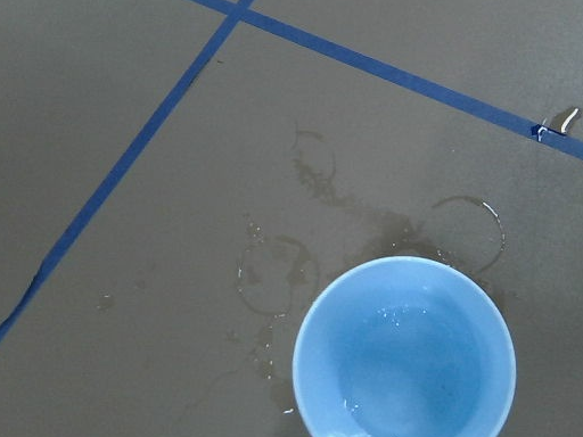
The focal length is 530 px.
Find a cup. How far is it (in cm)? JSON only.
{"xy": [405, 357], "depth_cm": 25.5}
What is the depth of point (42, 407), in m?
0.284
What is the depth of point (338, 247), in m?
0.288
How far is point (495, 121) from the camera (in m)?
0.298
